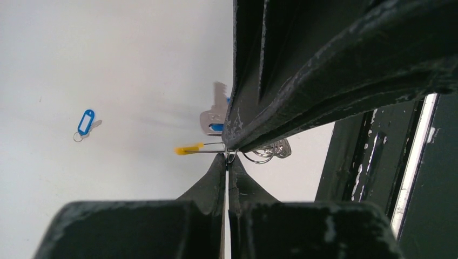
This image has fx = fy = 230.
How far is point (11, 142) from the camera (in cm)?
46.7
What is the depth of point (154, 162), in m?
0.374
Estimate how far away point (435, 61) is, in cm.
4.6
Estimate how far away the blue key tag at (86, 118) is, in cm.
40.2
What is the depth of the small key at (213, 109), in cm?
34.9
